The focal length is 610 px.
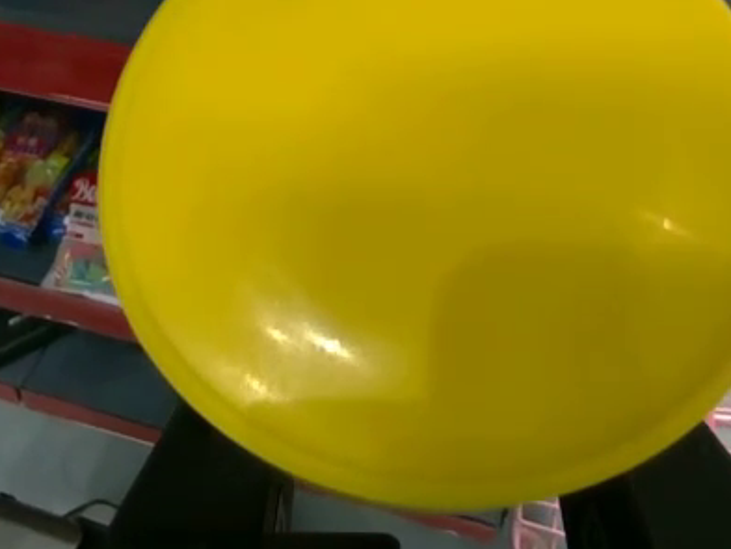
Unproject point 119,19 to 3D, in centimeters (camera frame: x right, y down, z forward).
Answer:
(-14.2, -14.8, 35.6)

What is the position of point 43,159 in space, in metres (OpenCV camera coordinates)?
(-0.424, -0.152, 0.811)

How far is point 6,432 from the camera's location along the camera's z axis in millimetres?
1170

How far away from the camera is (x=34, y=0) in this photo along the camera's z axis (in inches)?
14.45

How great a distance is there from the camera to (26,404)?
1.181m

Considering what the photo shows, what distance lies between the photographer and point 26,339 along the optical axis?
117.2 cm

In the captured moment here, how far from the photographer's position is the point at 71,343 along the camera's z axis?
3.869 ft

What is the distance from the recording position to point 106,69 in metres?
0.352

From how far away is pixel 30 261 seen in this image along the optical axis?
2.514 ft

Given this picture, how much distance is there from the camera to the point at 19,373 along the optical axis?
1.158 meters

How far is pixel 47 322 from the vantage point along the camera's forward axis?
3.892 ft
